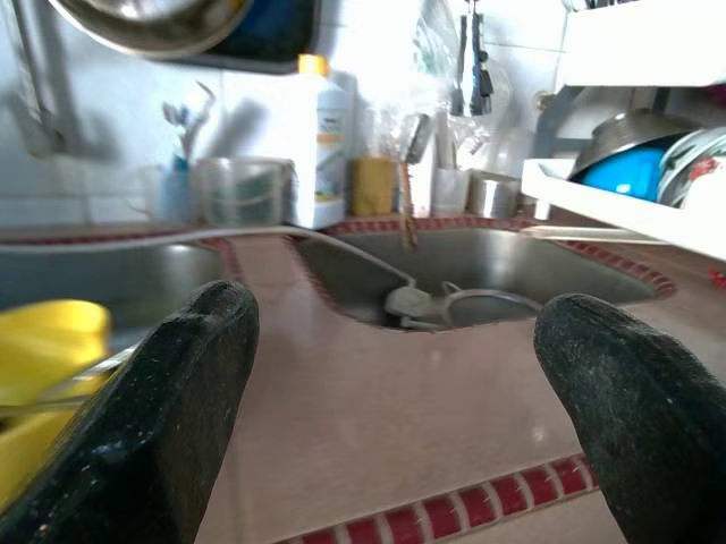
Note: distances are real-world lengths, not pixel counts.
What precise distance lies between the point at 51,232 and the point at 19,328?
40.2 cm

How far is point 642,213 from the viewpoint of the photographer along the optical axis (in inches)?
22.39

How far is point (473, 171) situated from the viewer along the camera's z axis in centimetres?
79.1

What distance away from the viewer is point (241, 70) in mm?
630

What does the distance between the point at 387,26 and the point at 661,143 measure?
0.456 m

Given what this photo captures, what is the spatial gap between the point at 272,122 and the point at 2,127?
330 mm

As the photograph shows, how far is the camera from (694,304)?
47.1 centimetres

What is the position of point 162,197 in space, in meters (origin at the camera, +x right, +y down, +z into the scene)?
(-0.264, -0.093, 0.593)

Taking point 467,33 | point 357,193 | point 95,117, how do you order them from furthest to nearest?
point 357,193 → point 95,117 → point 467,33

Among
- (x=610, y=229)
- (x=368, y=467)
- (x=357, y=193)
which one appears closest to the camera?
(x=368, y=467)

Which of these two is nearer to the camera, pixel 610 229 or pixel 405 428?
pixel 405 428

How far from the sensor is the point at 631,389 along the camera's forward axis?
0.237 ft

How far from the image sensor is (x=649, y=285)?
556mm

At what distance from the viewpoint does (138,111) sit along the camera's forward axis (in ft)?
1.983

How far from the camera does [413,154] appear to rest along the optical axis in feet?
2.243

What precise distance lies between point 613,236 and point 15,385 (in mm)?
682

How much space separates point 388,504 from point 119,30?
57.5 cm

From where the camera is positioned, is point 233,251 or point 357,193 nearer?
point 233,251

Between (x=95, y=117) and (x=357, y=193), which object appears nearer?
(x=95, y=117)

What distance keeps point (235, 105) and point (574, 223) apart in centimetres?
54.7

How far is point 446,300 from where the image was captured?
2.222 ft

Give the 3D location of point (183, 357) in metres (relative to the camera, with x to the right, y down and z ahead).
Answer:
(-0.027, 0.013, 0.067)

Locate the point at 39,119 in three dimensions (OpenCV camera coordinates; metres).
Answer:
(-0.378, -0.173, 0.528)
